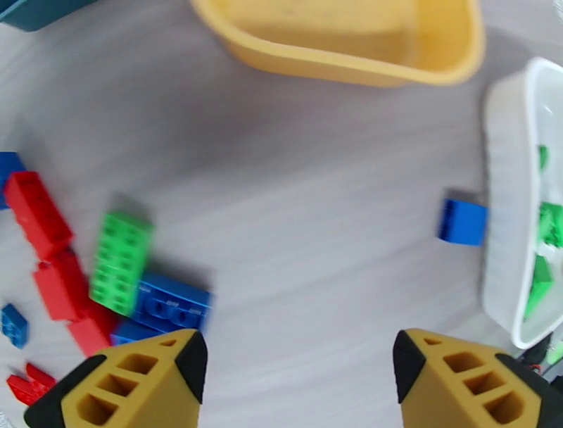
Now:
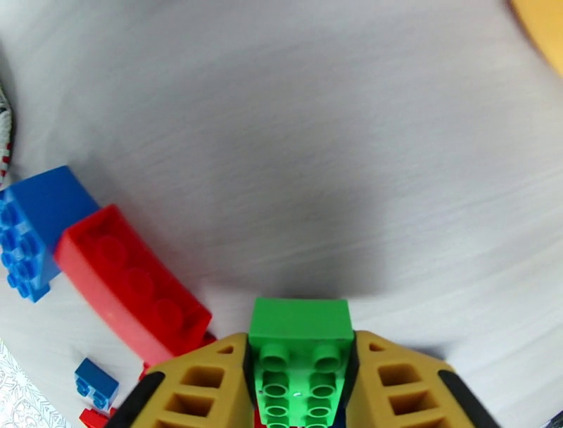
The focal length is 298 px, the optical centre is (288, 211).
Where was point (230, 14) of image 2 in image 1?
[86, 83]
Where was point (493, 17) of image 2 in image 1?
[214, 53]
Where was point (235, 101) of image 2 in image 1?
[84, 123]
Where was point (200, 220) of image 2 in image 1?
[67, 182]
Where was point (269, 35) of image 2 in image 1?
[99, 92]
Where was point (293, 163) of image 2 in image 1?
[103, 150]
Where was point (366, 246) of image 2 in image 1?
[136, 190]
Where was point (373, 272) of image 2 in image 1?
[142, 206]
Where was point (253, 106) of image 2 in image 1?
[90, 125]
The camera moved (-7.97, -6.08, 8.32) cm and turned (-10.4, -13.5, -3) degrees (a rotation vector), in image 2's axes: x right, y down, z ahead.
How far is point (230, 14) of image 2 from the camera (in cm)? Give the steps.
In image 1: (86, 83)
Lens distortion: too large to triangulate
Estimated depth: about 7.7 cm
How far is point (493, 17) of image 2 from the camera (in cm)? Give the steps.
In image 1: (214, 53)
Lens distortion: too large to triangulate
Estimated depth: about 6.7 cm
